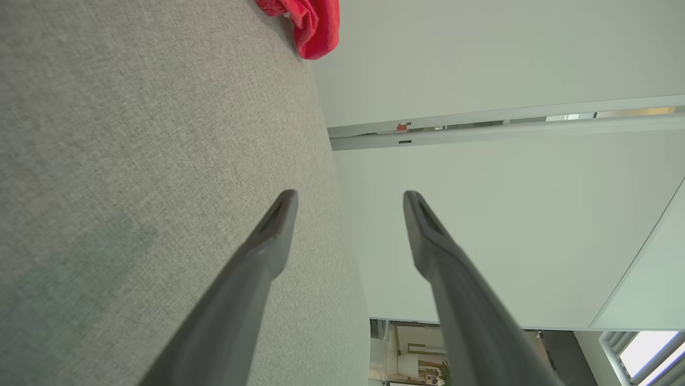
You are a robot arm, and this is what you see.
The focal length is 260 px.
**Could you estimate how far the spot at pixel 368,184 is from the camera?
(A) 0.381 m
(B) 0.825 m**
(B) 0.825 m

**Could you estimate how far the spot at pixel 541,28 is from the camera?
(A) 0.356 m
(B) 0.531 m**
(B) 0.531 m

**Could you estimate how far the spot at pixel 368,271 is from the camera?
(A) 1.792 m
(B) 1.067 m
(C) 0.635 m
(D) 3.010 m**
(B) 1.067 m

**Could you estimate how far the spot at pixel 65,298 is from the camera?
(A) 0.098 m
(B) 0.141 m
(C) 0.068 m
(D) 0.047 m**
(A) 0.098 m

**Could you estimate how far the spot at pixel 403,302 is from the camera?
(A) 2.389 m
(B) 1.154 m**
(B) 1.154 m

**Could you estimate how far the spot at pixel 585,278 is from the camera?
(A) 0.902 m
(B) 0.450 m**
(A) 0.902 m

